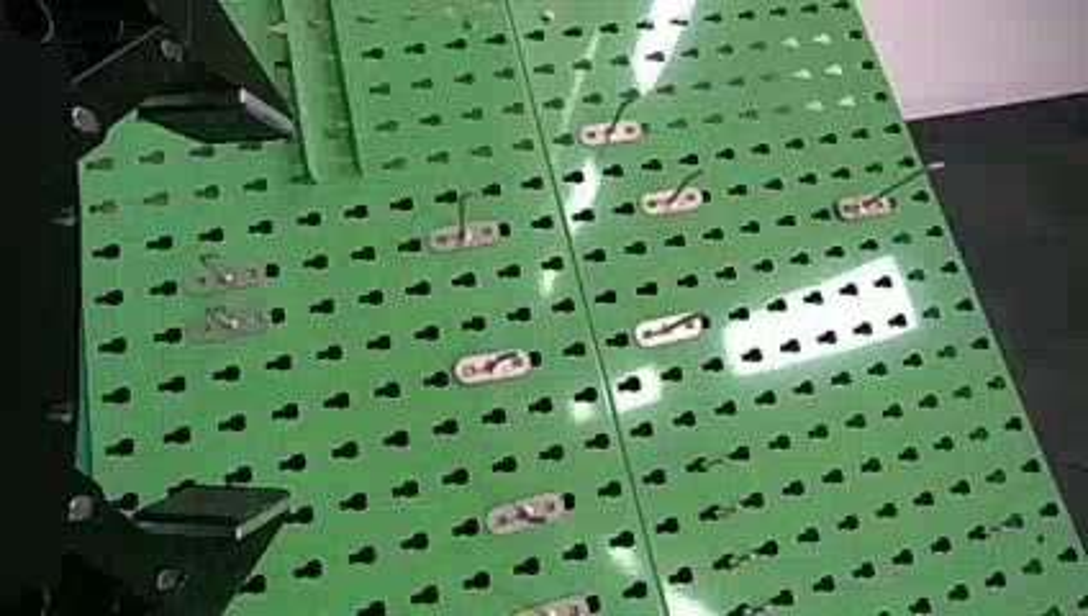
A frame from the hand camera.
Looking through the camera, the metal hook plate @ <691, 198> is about 63.6 cm away.
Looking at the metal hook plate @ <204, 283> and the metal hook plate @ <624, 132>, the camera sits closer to the metal hook plate @ <204, 283>.
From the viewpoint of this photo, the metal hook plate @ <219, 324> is 52.4 cm away.
